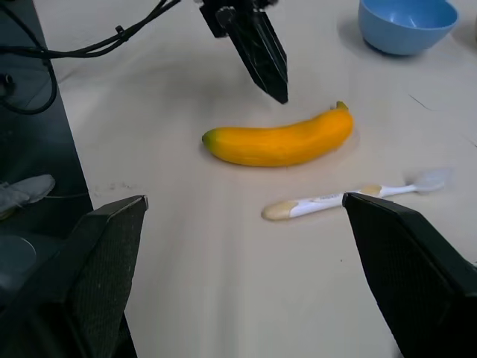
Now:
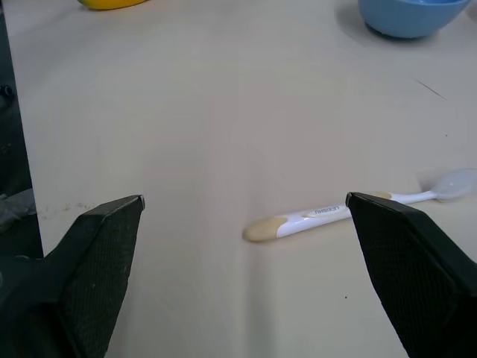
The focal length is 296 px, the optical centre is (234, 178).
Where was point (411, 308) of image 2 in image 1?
on the gripper
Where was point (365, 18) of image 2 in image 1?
[364, 35]
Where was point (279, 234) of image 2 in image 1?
[291, 215]
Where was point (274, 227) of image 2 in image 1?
[287, 209]
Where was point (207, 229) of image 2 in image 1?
[232, 209]
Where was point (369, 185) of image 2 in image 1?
[363, 178]
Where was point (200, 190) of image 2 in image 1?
[225, 178]
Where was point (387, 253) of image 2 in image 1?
on the gripper
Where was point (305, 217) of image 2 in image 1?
[313, 202]
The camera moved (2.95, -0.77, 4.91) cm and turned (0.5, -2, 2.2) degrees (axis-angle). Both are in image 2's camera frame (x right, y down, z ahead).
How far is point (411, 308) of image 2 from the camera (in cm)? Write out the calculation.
Match in image 1: it moves with the camera, so can't triangulate
Depth ≈ 6.8 cm
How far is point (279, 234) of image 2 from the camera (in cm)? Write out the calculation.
Match in image 1: (291, 215)
Lens distortion: small
Without the rotation = (291, 215) rotated by (-0.5, 2, -2.2) degrees = (303, 215)
Disparity in x = 303 - 279 = 24 px
Pixels from centre = 303 - 234 = 69 px
Depth = (focal length × move right - pixels from centre × move ahead) / disparity = (296 × 2.95 - 69 × 4.91) / 24 = (873.2 - 338.79) / 24 = 534.41 / 24 = 22.3 cm
